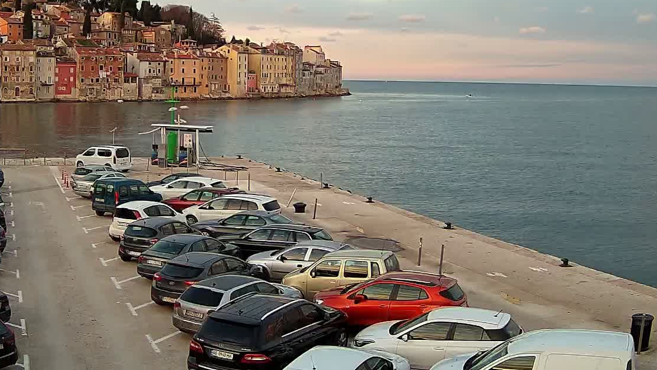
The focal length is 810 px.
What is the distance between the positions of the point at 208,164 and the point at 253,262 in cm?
2273

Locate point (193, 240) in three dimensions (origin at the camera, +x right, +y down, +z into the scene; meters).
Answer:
(-2.84, 1.16, 16.90)

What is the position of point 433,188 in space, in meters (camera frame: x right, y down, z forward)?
(6.82, 0.23, 54.43)

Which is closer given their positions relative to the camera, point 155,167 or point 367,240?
point 367,240

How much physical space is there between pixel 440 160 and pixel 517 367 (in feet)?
207

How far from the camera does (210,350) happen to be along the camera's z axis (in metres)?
10.7

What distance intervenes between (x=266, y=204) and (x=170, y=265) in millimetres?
8385

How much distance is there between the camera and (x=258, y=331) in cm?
1069

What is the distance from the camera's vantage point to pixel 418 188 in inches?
2131

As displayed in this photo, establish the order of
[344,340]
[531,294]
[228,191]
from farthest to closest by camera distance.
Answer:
1. [228,191]
2. [531,294]
3. [344,340]

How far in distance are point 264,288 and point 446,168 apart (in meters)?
53.8

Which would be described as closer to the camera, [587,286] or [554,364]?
[554,364]

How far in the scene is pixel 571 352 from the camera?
33.3ft

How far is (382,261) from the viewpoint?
15570 mm

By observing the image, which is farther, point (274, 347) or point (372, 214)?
point (372, 214)

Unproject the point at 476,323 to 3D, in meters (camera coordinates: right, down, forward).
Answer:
(2.01, 1.89, 11.52)

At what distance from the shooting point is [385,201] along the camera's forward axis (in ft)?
153

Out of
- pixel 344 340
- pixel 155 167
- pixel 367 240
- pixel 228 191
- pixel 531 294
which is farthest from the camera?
pixel 155 167

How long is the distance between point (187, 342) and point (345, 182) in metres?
42.4

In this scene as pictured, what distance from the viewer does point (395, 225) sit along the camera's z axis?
2573cm

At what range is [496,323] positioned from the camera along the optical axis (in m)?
11.5

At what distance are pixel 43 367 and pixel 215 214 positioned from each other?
1178 centimetres

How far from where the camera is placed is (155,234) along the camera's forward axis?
60.7 feet
